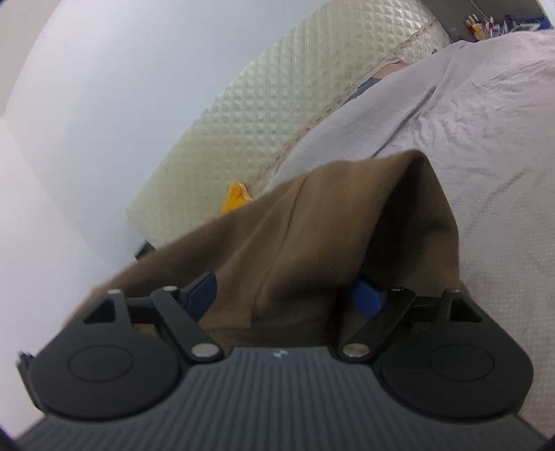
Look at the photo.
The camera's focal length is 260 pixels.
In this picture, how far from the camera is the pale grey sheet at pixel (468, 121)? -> 40.0 centimetres, roughly.
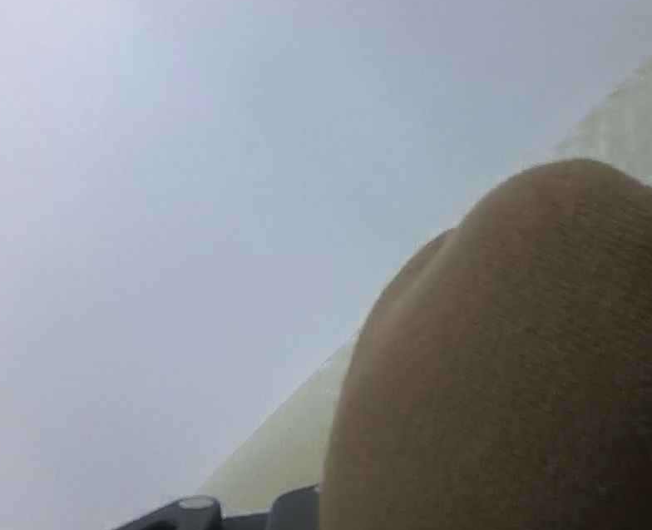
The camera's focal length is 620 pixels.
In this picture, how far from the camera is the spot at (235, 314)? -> 114.3 centimetres, roughly.
